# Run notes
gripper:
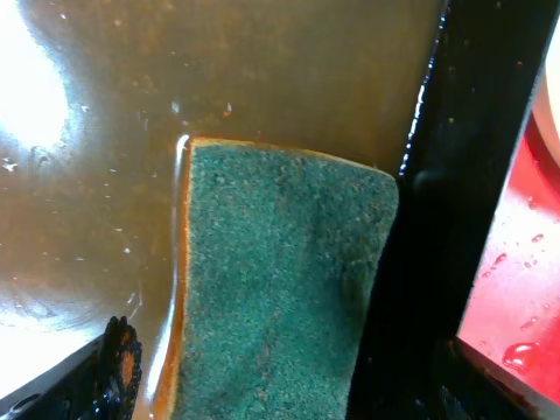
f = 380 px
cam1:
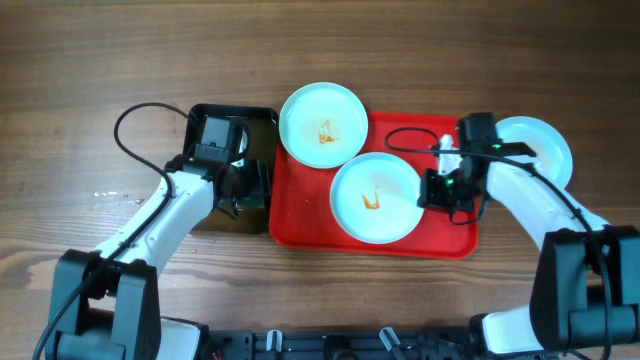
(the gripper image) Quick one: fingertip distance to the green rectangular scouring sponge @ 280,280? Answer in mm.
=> 20 mm.
